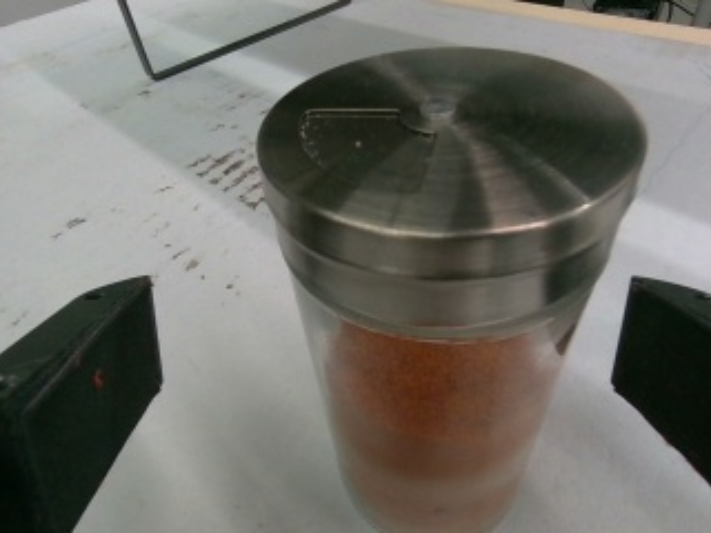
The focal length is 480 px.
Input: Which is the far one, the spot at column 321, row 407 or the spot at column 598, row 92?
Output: the spot at column 321, row 407
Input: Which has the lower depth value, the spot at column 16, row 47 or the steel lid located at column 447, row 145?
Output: the steel lid located at column 447, row 145
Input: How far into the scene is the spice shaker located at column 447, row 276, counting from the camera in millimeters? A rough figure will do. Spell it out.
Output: fifty-one millimetres
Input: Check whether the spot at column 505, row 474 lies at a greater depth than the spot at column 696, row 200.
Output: no
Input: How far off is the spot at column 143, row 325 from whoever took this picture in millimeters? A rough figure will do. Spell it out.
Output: eighty-three millimetres
